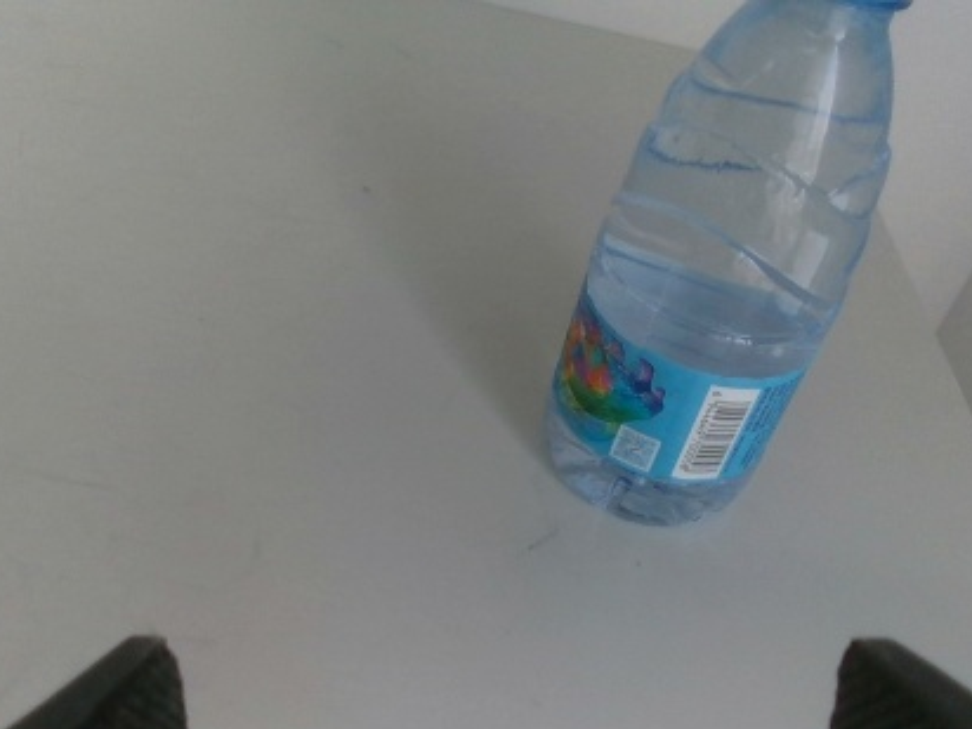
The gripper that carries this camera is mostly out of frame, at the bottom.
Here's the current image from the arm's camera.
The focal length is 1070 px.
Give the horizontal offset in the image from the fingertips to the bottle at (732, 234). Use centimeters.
6 right
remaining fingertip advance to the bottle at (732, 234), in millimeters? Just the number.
152
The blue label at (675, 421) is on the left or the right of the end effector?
right
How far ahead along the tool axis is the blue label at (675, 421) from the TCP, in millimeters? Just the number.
158
